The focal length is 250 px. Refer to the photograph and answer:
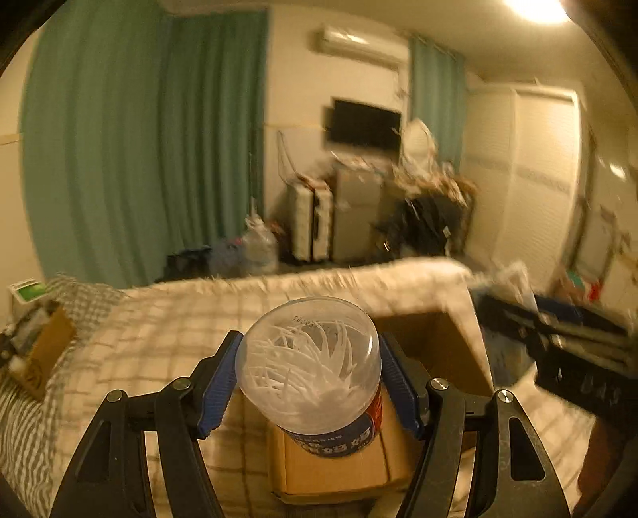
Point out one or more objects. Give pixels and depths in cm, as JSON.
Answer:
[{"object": "open cardboard box", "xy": [438, 342], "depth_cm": 28.3}]

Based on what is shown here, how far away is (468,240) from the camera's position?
2.38 meters

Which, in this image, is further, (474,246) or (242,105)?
(474,246)

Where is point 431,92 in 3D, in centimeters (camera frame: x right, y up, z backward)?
(130.6, 194.0, -186.5)

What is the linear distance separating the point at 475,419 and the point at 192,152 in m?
2.30

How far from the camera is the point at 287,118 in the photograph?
6.025 ft

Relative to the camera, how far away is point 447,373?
0.26 m

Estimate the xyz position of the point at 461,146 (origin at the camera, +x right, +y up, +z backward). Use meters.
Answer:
(1.794, 1.499, -2.218)

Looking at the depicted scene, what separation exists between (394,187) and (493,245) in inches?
50.74

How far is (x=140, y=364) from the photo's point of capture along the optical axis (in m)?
0.25

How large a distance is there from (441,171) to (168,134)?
9.081ft

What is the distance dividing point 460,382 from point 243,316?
0.33 m

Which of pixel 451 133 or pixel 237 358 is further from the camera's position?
pixel 451 133

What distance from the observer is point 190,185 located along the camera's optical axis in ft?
6.22

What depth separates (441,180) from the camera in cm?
132.5

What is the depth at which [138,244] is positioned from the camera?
1.35m

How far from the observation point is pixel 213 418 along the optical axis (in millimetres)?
69

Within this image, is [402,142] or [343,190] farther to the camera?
[402,142]
